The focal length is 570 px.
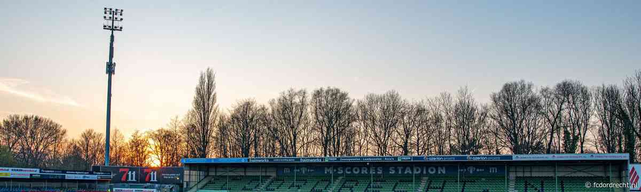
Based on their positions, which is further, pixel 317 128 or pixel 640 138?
pixel 317 128

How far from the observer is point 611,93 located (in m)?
58.4

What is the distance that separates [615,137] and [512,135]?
32.7 feet

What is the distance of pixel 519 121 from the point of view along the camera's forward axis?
60938 mm

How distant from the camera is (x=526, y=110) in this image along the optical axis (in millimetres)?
60844

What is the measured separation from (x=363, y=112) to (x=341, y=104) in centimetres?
286

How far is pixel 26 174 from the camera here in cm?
5128

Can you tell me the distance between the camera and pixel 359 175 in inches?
2093

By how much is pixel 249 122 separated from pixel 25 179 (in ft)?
88.6

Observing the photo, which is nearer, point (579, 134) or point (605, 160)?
point (605, 160)

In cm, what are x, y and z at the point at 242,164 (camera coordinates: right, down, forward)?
(-768, 668, 5547)

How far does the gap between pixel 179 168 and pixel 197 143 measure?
13552 mm

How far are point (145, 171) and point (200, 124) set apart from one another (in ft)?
39.3

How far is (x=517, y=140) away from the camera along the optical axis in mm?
61031

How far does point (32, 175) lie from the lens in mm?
51812

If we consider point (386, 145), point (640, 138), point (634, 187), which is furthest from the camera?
point (386, 145)

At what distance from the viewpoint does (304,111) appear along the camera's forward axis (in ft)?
229

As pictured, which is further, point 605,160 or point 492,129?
point 492,129

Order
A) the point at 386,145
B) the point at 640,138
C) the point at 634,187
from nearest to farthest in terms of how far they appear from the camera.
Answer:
the point at 634,187 → the point at 640,138 → the point at 386,145

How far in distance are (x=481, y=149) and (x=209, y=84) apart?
109ft

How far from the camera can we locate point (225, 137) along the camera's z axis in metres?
73.7

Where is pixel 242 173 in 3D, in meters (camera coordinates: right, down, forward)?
(-7.85, 7.85, 57.12)

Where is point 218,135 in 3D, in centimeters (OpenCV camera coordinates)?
(-1336, 520, 7388)
